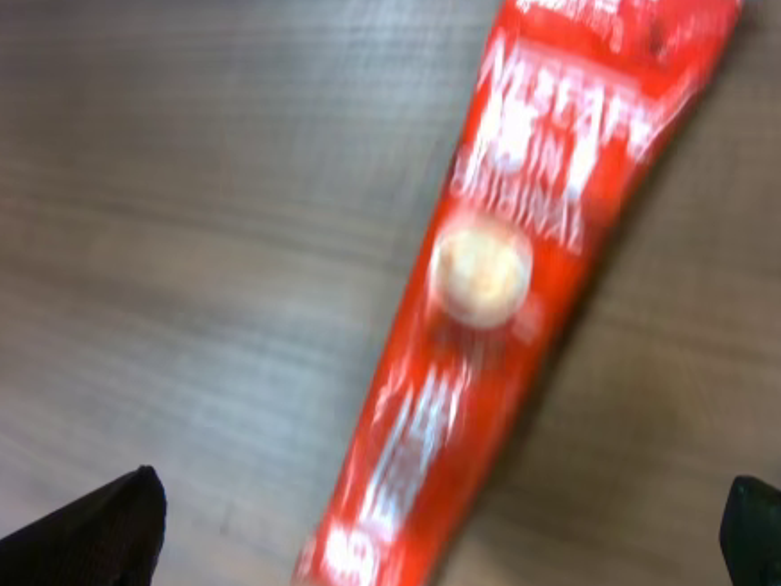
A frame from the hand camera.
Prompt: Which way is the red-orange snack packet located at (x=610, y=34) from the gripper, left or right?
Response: Right.

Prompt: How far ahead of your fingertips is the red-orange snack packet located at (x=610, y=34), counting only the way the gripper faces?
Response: ~2.9 cm.

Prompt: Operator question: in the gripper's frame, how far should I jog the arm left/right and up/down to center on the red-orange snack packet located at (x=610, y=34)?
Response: 2.7 cm right and 7.0 cm up.

